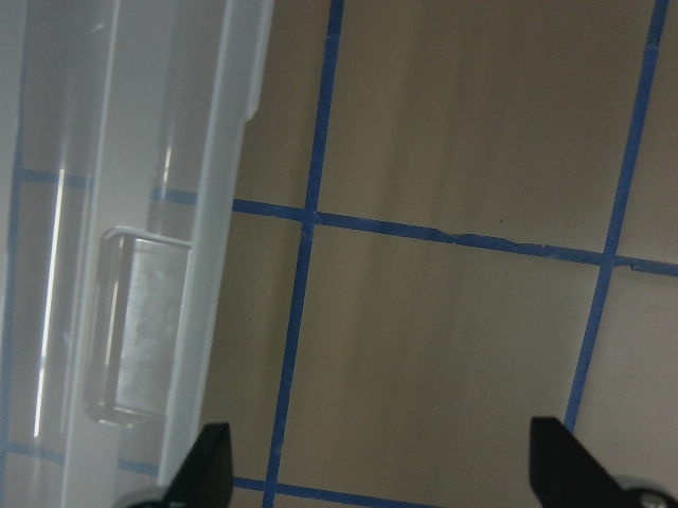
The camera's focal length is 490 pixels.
Prompt: I want to know how far the spot at column 181, row 144 is from the camera. Round it.
Response: Approximately 38 centimetres

Prompt: Camera distance of the spot at column 163, row 383? Round it.
Response: Approximately 41 centimetres

Prompt: Distance of the spot at column 507, row 396 from camera < 20 centimetres?
Response: No

Prompt: Find the distance between the spot at column 528, row 79 and the spot at column 511, row 170. Round it.
Response: Approximately 7 centimetres

Prompt: Tell me the distance between the camera and the spot at column 6, row 249. Round it.
Response: Approximately 40 centimetres

